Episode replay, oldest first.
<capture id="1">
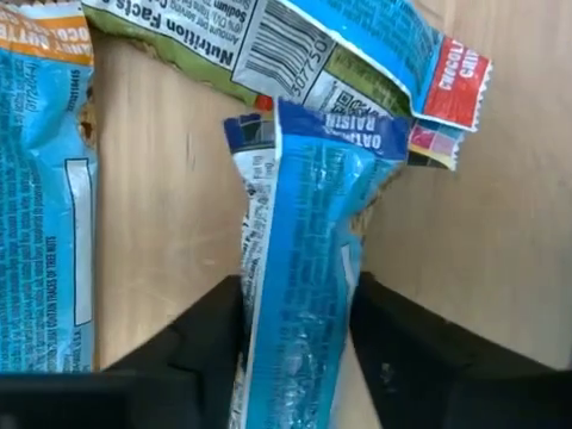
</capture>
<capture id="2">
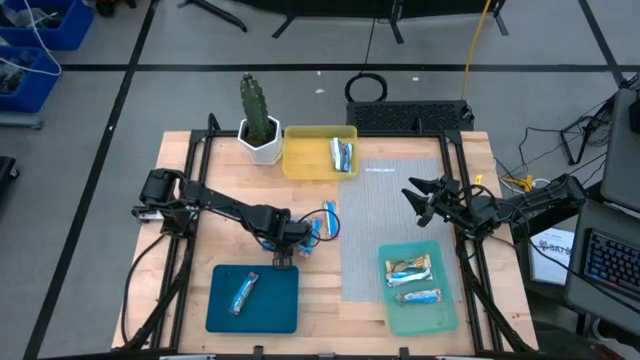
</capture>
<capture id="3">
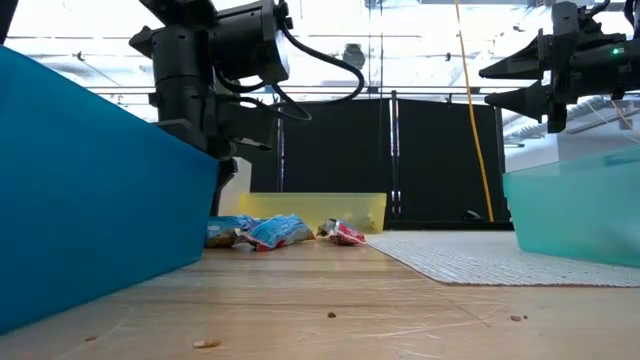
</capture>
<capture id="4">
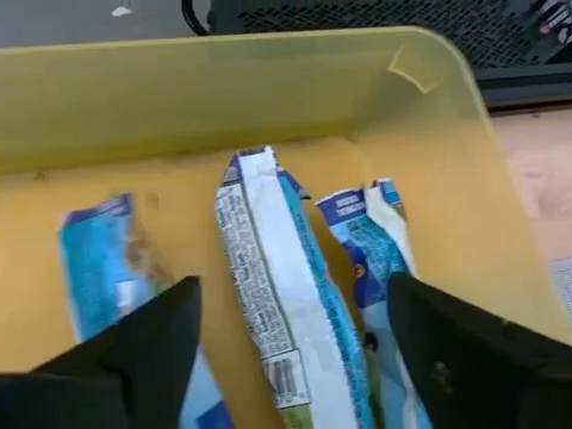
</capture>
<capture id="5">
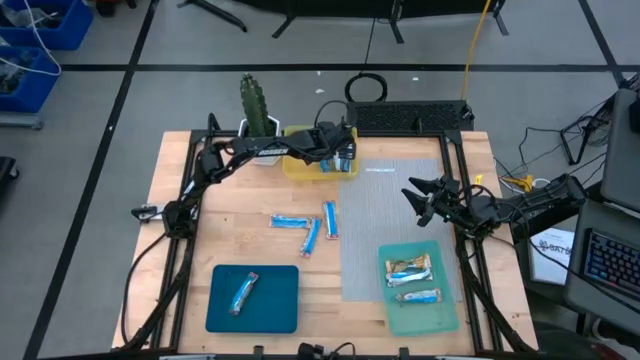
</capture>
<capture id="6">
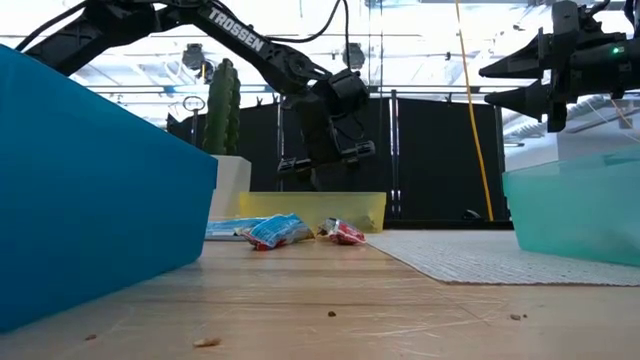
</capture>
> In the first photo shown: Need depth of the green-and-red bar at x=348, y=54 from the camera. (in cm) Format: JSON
{"answer_cm": 8.2}
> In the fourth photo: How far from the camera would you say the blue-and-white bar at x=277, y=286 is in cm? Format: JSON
{"answer_cm": 13.9}
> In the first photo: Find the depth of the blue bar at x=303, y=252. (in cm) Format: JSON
{"answer_cm": 8.2}
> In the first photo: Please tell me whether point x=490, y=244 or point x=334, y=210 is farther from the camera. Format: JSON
{"answer": "point x=490, y=244"}
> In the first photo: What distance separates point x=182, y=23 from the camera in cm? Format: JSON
{"answer_cm": 8.6}
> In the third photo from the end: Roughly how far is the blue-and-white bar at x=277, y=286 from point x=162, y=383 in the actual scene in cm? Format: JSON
{"answer_cm": 6.9}
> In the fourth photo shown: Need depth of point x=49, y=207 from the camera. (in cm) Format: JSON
{"answer_cm": 14.9}
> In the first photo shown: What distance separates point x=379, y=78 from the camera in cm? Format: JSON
{"answer_cm": 8.5}
